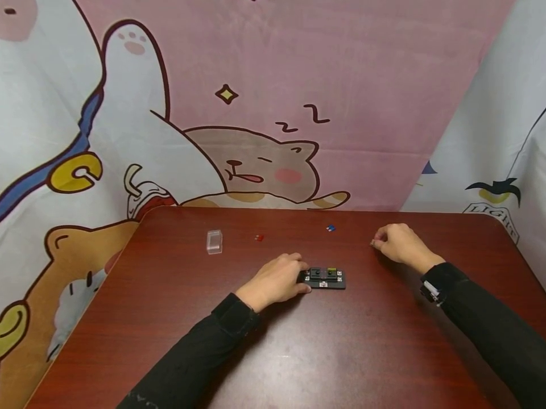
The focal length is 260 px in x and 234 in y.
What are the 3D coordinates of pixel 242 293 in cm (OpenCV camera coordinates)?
(-5.2, 17.3, 47.0)

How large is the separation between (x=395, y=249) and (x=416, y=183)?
212mm

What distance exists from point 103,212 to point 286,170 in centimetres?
42.1

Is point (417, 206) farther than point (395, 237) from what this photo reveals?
Yes

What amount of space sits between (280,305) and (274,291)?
117mm

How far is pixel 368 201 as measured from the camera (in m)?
0.70

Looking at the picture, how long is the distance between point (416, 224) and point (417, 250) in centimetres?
23.9

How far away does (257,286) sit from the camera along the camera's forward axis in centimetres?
47.4

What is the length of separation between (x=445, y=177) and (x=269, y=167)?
42.5 centimetres

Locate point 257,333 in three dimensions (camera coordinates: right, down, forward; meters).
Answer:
(-0.029, 0.287, 0.534)

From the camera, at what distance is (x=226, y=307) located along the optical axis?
1.464ft

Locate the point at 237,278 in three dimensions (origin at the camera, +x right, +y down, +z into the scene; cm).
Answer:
(-7.8, 18.6, 61.3)

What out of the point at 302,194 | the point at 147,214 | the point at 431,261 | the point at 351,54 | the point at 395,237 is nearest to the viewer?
the point at 351,54

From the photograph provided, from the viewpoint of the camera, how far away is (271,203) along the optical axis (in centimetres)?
75.1

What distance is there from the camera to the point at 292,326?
0.53 meters

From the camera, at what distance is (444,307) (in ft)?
1.45

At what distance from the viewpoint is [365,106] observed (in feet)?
1.53

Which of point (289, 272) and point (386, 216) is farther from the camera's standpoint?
point (386, 216)

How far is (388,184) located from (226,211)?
0.46 meters

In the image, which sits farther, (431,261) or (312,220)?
(312,220)

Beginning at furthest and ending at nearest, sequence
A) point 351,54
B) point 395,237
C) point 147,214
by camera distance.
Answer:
point 147,214
point 395,237
point 351,54

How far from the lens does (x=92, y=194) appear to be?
60.3 centimetres

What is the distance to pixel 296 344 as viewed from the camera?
1.664 feet
